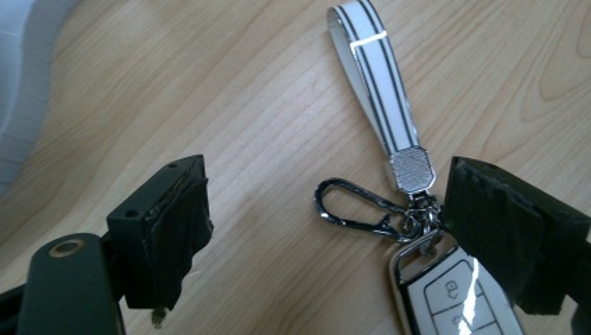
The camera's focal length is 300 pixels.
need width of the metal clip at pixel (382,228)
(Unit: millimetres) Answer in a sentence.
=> The real-world width of the metal clip at pixel (382,228) is close to 16 mm.
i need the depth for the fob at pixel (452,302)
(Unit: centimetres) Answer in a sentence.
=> From the lens, the fob at pixel (452,302) is about 10.9 cm away.
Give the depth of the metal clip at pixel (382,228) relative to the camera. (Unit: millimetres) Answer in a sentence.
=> The z-distance from the camera to the metal clip at pixel (382,228) is 122 mm.
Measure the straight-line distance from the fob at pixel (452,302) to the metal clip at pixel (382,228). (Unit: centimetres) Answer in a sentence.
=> The fob at pixel (452,302) and the metal clip at pixel (382,228) are 3.5 cm apart.
